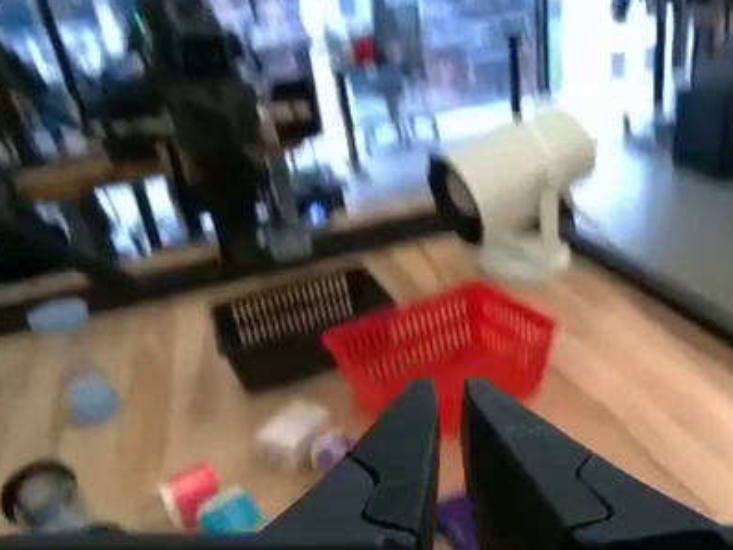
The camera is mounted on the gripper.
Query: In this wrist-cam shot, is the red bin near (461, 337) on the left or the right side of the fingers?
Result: right
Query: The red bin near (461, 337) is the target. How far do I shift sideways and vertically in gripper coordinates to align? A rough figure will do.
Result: 0.04 meters to the right; 0.16 meters down
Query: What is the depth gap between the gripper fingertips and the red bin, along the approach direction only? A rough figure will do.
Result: ~0.39 meters
